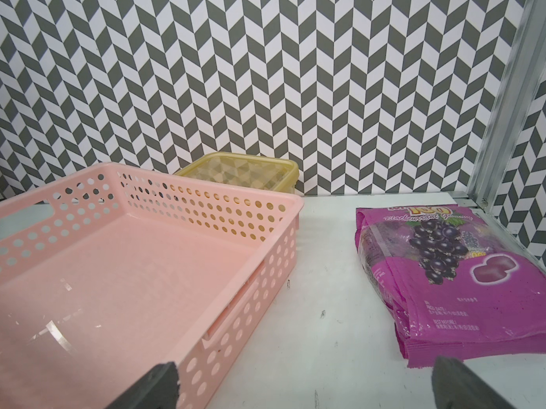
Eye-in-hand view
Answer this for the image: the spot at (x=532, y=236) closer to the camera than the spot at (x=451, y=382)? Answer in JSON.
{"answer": false}
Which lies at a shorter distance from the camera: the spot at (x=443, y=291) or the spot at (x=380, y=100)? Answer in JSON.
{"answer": "spot at (x=443, y=291)"}
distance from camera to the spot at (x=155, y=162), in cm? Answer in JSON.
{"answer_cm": 49.8}
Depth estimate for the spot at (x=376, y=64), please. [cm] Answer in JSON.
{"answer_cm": 39.5}
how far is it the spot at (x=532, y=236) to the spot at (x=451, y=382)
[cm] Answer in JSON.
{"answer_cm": 42.3}
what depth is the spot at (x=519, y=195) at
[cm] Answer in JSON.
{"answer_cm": 38.6}
